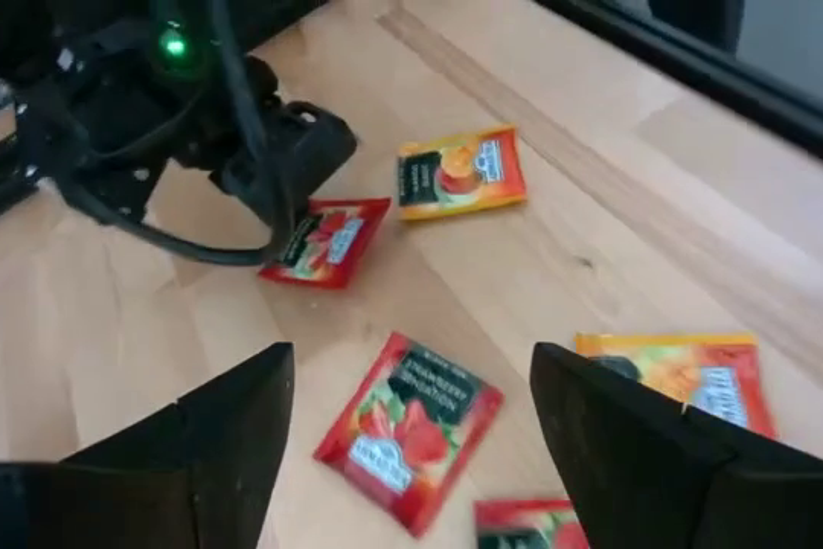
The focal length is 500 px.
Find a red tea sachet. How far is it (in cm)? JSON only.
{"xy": [410, 426], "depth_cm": 23.6}
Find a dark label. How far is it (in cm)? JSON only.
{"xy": [427, 380], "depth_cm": 24.5}
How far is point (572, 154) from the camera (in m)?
0.288
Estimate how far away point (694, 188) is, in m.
0.256
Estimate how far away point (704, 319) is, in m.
0.224
